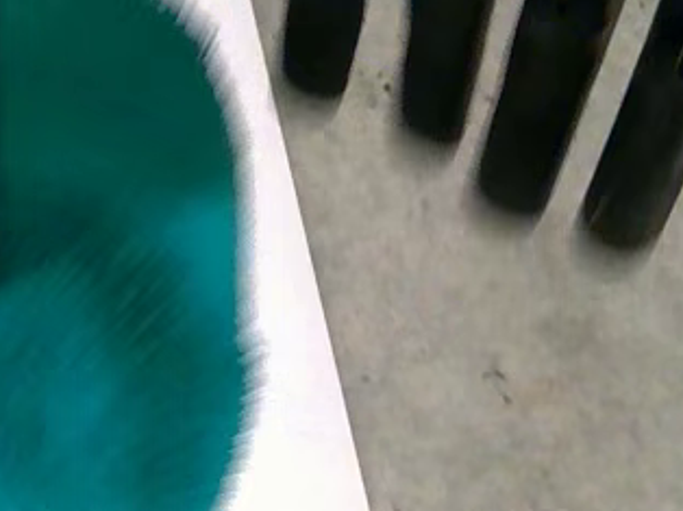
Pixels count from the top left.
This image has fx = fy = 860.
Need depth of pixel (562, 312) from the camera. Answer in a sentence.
The camera is 55.2 centimetres from pixel (562, 312).
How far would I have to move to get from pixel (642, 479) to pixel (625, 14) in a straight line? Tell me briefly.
28.8 centimetres or so.
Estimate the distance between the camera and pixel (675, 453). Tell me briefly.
53.6 centimetres or so.
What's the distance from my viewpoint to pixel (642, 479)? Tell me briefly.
Estimated at 54.3 centimetres.
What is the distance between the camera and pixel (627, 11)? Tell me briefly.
Roughly 53.0 centimetres from the viewpoint.
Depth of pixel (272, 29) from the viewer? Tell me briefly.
Roughly 59.8 centimetres.
